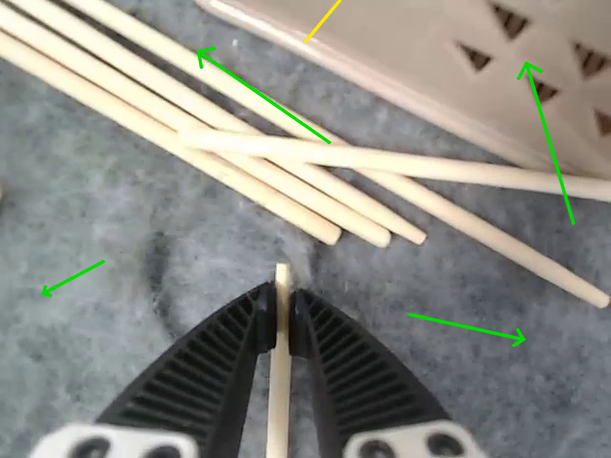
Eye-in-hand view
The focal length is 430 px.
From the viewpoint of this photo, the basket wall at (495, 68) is 0.092 meters away.
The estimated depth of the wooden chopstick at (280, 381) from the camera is 0.120 meters.
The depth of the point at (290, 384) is 0.122 meters.
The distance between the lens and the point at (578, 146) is 0.106 meters.
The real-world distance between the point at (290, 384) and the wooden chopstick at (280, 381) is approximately 0.004 meters.
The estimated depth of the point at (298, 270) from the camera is 0.124 meters.
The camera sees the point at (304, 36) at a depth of 0.119 meters.
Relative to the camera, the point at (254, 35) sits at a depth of 0.127 meters.
